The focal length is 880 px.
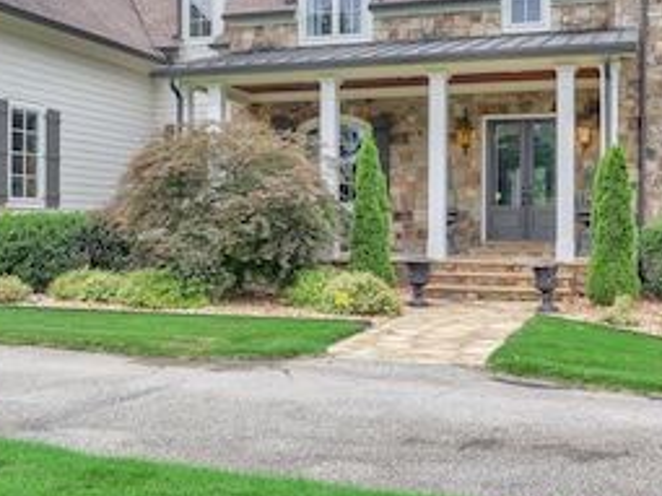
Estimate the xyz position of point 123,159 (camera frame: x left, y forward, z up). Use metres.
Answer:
(4.19, 18.08, 1.80)

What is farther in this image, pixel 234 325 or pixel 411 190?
pixel 411 190

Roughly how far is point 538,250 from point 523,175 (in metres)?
1.64

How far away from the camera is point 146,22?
19561 millimetres

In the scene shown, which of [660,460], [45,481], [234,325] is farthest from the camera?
[234,325]

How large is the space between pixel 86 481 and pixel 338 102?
1355 centimetres

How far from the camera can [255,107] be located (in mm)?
18532

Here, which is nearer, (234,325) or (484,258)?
(234,325)

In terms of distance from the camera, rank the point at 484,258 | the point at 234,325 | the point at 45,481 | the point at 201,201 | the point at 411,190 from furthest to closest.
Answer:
the point at 411,190
the point at 484,258
the point at 201,201
the point at 234,325
the point at 45,481

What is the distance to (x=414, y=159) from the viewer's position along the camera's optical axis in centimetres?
1758

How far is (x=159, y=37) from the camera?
62.9 feet

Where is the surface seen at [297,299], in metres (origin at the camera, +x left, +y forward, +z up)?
(0.44, 11.96, -0.70)

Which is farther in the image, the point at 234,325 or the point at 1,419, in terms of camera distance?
the point at 234,325

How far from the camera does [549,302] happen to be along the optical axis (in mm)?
11823

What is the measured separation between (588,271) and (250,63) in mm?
7182

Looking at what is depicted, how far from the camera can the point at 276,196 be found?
11.9m

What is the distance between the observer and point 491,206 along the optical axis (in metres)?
17.0

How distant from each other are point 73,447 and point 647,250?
9.94 metres

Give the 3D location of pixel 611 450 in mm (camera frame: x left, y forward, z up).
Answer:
(-1668, 5132, -1200)

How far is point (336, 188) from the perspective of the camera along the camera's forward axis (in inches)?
549

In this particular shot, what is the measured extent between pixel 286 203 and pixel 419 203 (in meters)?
6.00

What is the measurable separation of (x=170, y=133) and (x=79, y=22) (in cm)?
478

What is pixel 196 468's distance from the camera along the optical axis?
177 inches
